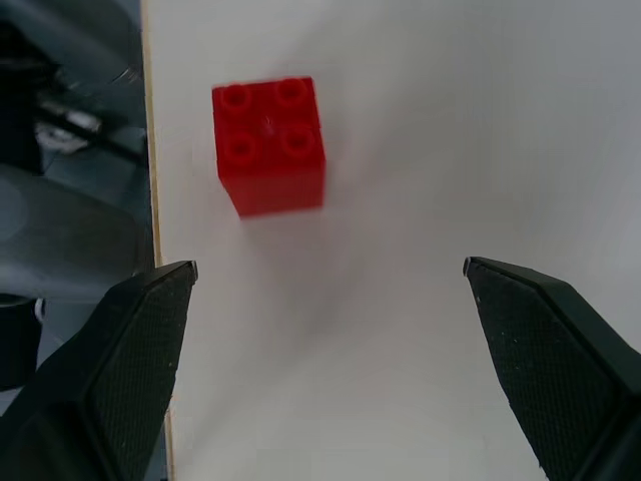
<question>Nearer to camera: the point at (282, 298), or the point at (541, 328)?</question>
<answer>The point at (541, 328)</answer>
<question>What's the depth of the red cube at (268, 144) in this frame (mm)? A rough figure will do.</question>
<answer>About 113 millimetres</answer>
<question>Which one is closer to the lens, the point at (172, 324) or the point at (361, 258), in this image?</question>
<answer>The point at (172, 324)</answer>
